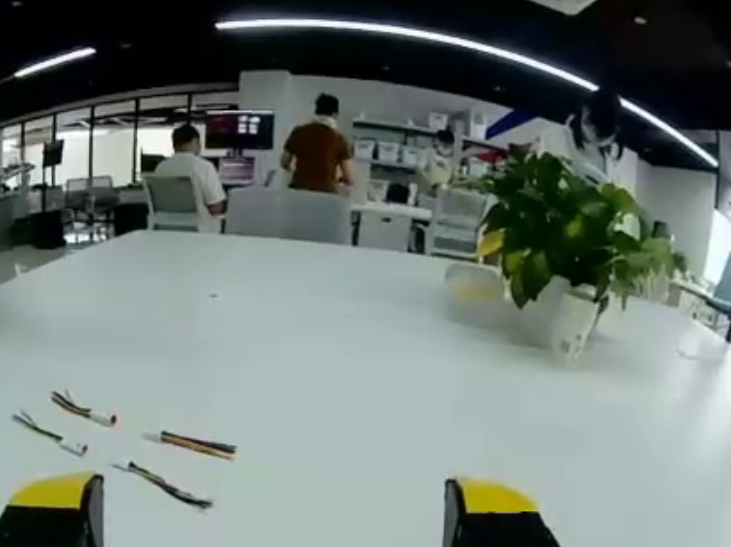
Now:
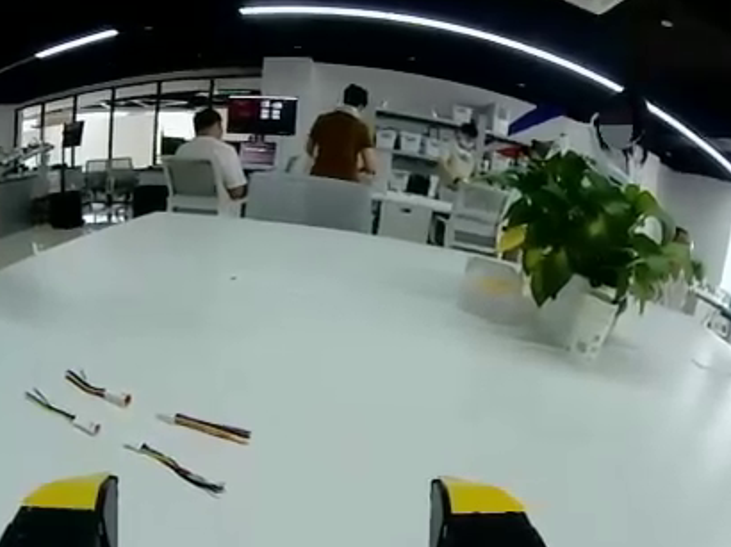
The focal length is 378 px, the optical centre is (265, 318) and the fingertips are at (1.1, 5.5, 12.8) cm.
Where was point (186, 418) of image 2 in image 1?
[172, 435]
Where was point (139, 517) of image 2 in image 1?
[128, 533]
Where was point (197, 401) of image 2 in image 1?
[182, 418]
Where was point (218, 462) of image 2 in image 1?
[206, 478]
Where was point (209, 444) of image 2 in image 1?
[196, 461]
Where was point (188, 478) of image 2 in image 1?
[176, 495]
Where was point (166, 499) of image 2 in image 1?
[154, 515]
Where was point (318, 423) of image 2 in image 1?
[304, 435]
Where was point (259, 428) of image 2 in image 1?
[245, 441]
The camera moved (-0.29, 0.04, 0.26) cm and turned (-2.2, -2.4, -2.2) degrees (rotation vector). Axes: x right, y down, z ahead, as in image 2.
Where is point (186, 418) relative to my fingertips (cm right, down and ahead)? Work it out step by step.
In image 1: (172, 435)
Lens distortion: small
Corrected for the turn = (172, 435) rotated by (2.2, 2.4, 2.2) degrees = (185, 415)
Shift in y = 415 - 418 = -3 px, too small to triangulate
Depth ≈ 32.2 cm
Right of the camera ≈ -7.0 cm
Down from the camera ≈ 8.9 cm
From the fingertips = (right, down, depth) - fingertips = (-7.0, 8.9, 32.2) - (1.1, 5.5, 12.8) = (-8.1, 3.4, 19.4) cm
Between the fingers? no
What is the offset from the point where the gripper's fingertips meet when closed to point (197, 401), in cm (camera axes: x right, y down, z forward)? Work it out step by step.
In image 1: (182, 418)
Lens distortion: small
Corrected for the turn = (182, 418) rotated by (2.2, 2.4, 2.2) degrees = (196, 399)
Shift in y = 399 - 401 = -2 px, too small to triangulate
Depth ≈ 34.5 cm
Right of the camera ≈ -6.4 cm
Down from the camera ≈ 7.8 cm
From the fingertips = (right, down, depth) - fingertips = (-6.4, 7.8, 34.5) - (1.1, 5.5, 12.8) = (-7.5, 2.3, 21.7) cm
Between the fingers? no
